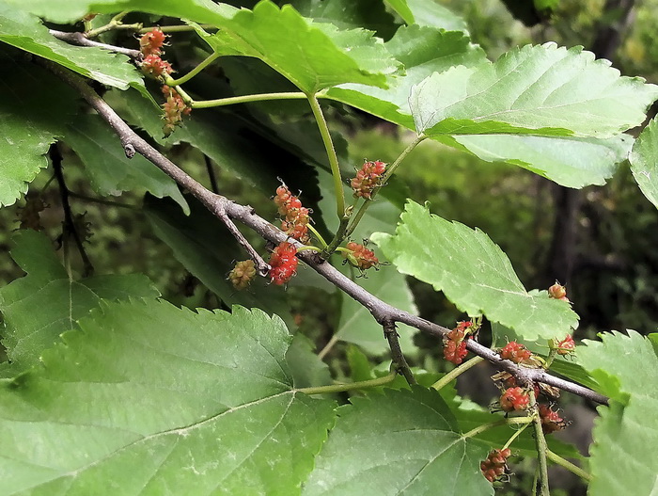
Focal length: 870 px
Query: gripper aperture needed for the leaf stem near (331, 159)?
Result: 0.1 inches
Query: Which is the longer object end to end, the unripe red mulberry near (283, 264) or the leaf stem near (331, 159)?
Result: the leaf stem
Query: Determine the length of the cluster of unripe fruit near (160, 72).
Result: 1.2 inches
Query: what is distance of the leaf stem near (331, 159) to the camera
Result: 9.6 inches
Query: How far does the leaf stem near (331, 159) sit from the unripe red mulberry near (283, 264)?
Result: 1.3 inches
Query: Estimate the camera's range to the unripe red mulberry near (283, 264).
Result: 9.6 inches
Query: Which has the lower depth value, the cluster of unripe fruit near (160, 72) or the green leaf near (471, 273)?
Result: the green leaf
